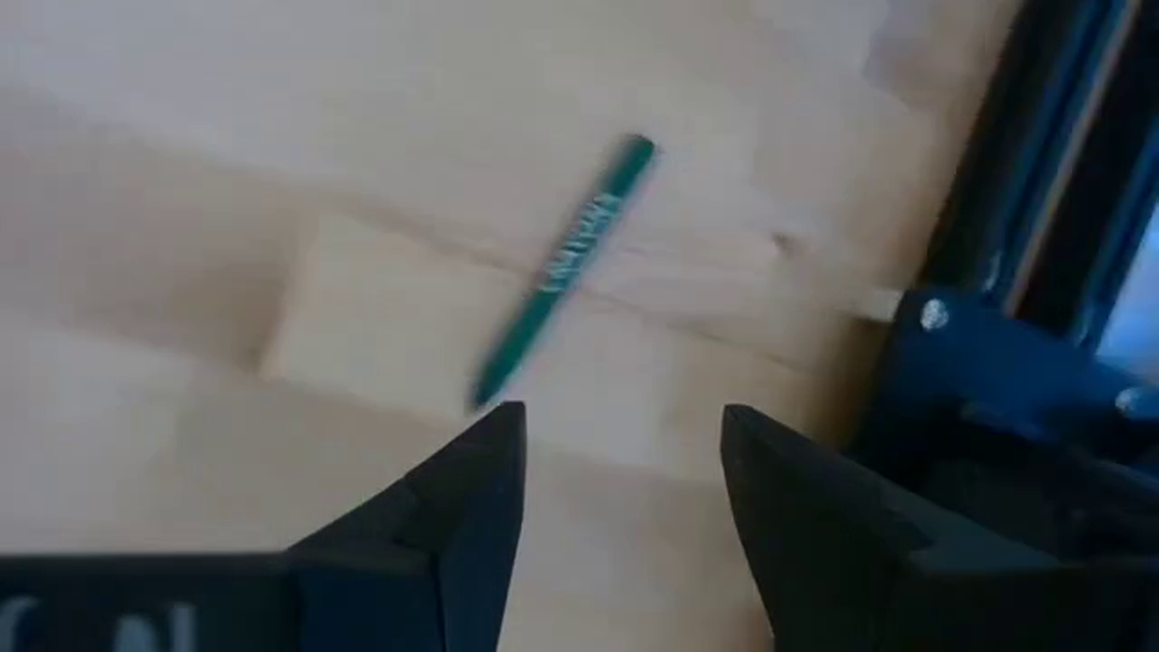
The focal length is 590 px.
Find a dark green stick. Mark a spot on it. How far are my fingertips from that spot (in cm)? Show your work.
Where the fingertips would meet: pixel (633, 423), depth ≈ 10.9 cm
Dark green stick: pixel (564, 272), depth ≈ 16.5 cm
Ahead = object depth − fingertip depth = 16.5 − 10.9 = 5.6 cm
Right of the fingertips ≈ -1.4 cm
Down from the fingertips ≈ -3.3 cm
Total distance = √(ahead² + right² + down²) = √(5.6² + (-1.4)² + (-3.3)²) = 6.6 cm
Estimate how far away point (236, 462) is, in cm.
15.0
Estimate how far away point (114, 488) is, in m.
0.14
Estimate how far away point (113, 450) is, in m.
0.14
